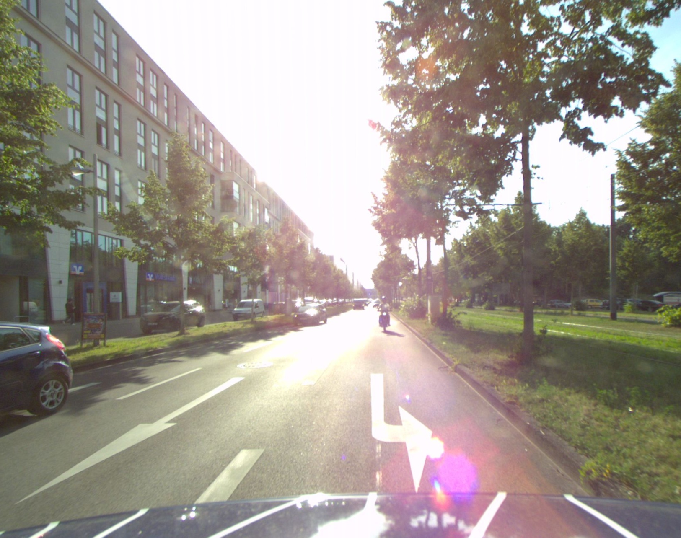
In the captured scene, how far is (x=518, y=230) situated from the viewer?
110ft

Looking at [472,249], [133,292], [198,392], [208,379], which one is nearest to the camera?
[198,392]

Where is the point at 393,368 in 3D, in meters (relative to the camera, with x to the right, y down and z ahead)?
(1.34, 2.42, 9.02)

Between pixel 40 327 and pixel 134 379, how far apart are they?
71.4ft

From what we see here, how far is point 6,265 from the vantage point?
969 inches

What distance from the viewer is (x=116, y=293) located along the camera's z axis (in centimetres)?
3289

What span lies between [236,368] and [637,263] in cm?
3831

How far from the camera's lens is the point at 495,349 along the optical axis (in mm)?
10181

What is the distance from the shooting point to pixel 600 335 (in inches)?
574

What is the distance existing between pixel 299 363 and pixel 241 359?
229cm

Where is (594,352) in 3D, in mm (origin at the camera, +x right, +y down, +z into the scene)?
(7003, 2284, 9706)

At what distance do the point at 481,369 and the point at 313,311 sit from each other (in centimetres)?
2055

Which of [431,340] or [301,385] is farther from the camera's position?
[431,340]

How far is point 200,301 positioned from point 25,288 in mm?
28491

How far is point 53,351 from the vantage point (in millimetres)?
6289

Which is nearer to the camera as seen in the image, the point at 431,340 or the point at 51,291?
the point at 431,340

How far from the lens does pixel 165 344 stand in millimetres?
15254

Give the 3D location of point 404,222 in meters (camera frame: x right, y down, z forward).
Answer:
(2.97, -2.04, 17.17)

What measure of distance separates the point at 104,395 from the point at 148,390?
0.76 m

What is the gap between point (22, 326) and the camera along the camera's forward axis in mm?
25445

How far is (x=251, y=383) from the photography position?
319 inches

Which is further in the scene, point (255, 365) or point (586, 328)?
point (586, 328)

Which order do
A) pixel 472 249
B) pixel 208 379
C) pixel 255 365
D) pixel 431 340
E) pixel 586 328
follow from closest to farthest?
pixel 208 379 < pixel 255 365 < pixel 431 340 < pixel 586 328 < pixel 472 249
